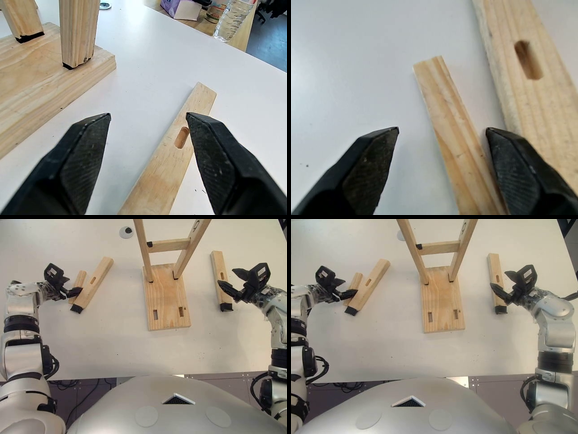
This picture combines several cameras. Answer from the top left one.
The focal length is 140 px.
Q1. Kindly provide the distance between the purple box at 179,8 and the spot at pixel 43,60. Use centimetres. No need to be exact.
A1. 45 cm.

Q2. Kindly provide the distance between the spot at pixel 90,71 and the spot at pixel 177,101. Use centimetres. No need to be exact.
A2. 14 cm.

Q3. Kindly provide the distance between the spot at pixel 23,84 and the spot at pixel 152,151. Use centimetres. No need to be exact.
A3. 17 cm.

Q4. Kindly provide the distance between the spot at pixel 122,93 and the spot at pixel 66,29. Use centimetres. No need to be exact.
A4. 10 cm.

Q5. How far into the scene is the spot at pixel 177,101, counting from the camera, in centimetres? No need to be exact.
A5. 22 cm.

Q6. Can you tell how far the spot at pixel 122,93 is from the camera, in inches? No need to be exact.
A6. 8 in.

